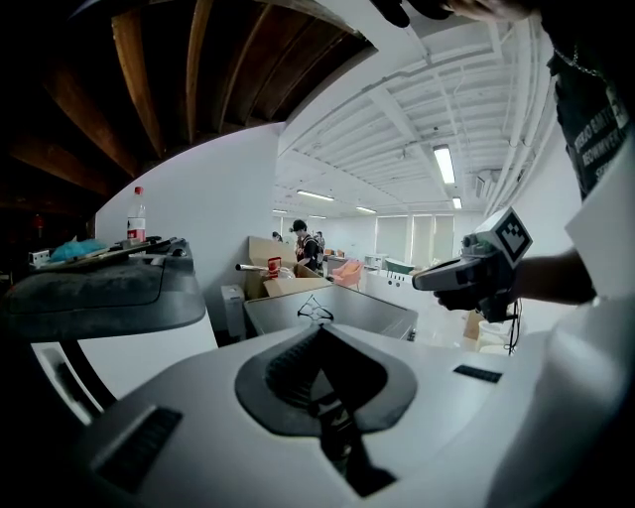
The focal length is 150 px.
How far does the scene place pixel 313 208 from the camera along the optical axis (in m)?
6.305

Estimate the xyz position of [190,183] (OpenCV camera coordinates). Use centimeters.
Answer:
(-112.9, -62.3, 101.1)

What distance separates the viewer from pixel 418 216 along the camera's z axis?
17.402ft

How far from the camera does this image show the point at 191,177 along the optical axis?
3.318 feet

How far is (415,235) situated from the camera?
17.704ft

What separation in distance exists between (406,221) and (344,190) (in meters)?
3.194

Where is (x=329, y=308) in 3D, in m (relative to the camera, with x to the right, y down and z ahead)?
(0.054, 0.242, 0.632)

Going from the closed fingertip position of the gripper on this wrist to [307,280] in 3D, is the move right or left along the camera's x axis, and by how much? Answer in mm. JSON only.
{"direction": "left", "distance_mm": 86}

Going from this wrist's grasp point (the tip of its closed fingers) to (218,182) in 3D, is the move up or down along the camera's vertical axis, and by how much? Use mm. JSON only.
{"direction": "up", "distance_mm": 729}

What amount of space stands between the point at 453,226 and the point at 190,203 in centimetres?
696.9

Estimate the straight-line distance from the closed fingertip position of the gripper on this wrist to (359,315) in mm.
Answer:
534

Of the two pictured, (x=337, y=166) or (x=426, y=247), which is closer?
(x=337, y=166)

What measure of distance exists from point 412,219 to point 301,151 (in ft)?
17.081

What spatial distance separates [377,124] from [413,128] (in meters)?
0.448

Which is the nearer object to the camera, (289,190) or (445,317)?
(445,317)

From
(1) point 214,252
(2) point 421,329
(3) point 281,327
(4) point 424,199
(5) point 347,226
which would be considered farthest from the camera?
(5) point 347,226

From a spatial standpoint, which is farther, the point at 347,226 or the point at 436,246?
the point at 347,226

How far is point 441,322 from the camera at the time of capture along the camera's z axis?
7.228 feet

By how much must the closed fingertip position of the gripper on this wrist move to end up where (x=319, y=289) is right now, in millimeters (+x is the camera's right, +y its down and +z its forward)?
(7, 159, 751)

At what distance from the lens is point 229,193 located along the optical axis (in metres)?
1.283

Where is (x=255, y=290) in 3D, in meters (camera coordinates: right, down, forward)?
(-0.454, 0.273, 1.031)

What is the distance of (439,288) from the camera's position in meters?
0.182

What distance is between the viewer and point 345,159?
2.514m

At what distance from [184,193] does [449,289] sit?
1.690 meters

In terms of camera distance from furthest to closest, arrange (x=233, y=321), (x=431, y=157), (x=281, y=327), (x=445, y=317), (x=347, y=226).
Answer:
(x=347, y=226) > (x=445, y=317) > (x=431, y=157) > (x=233, y=321) > (x=281, y=327)

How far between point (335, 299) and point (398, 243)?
6111 mm

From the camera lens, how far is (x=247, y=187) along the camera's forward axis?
1393 mm
